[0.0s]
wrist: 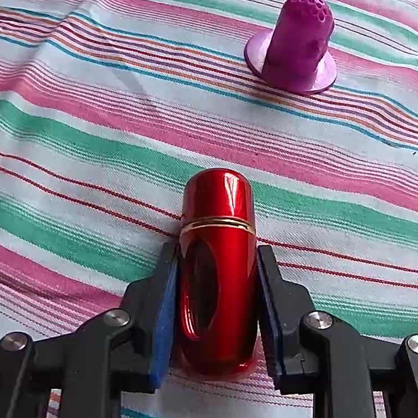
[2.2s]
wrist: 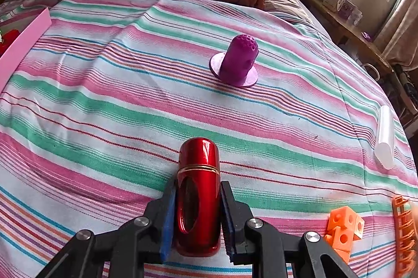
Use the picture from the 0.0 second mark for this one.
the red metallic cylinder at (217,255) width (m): 0.024
